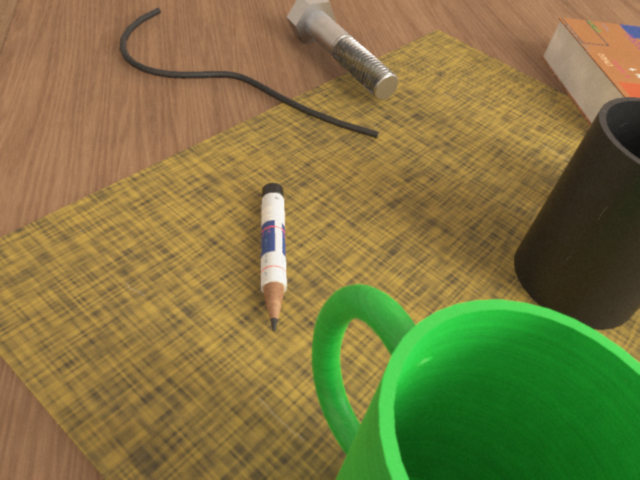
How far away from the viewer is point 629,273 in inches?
9.80

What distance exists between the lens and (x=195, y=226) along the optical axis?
28.6 centimetres

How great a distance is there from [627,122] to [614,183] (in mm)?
53

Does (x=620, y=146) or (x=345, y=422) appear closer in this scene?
(x=345, y=422)

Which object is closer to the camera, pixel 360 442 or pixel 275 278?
pixel 360 442

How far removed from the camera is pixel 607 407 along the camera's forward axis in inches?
5.47

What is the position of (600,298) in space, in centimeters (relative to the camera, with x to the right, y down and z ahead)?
(13.0, 2.7, 26.3)

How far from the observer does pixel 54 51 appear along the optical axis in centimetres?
37.7

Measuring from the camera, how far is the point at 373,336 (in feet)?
0.839

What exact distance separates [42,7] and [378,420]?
0.424 m

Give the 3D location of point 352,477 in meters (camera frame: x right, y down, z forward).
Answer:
(0.007, 0.055, 0.130)

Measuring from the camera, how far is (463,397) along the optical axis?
16.7 cm

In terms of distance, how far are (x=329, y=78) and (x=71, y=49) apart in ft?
0.581

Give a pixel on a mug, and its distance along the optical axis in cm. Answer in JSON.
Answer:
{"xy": [480, 394], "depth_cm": 16.4}

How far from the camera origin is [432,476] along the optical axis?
0.206m

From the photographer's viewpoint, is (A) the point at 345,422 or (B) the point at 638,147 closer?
(A) the point at 345,422

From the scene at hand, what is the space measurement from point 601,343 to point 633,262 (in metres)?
0.131

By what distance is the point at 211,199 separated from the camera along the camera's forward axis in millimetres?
301
